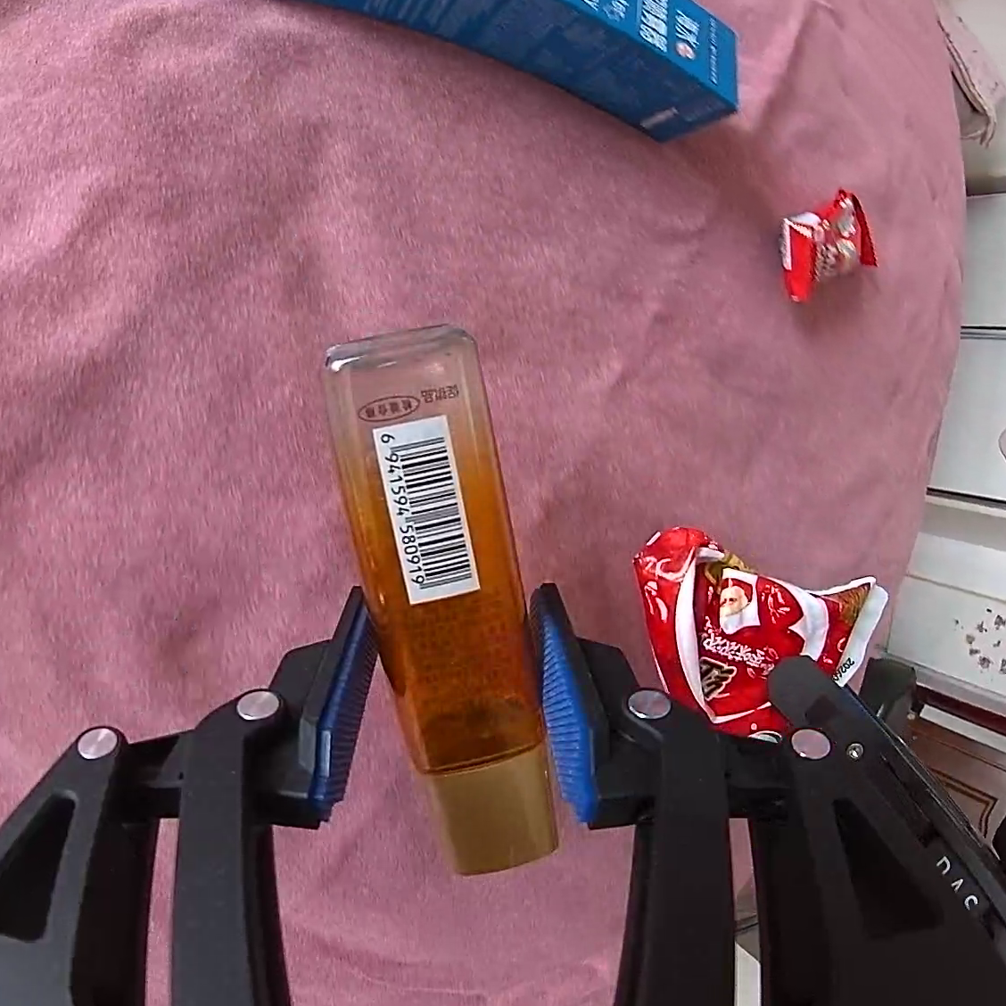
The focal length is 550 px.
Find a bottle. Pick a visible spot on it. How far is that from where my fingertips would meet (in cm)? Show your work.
Where the fingertips would meet: pixel (452, 610), depth ~ 13.1 cm
Bottle: pixel (414, 445), depth ~ 9.2 cm
Forward = object depth - fingertip depth = 9.2 - 13.1 = -3.9 cm
Right of the fingertips ~ -0.6 cm
Down from the fingertips ~ -3.9 cm
Distance = sqrt(forward**2 + right**2 + down**2) = sqrt((-3.9)**2 + (-0.6)**2 + (-3.9)**2) = 5.5 cm
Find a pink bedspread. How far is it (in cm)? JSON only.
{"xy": [72, 199], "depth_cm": 11.6}
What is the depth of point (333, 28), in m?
0.14
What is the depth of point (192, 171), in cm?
13.1
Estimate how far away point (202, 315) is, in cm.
13.6
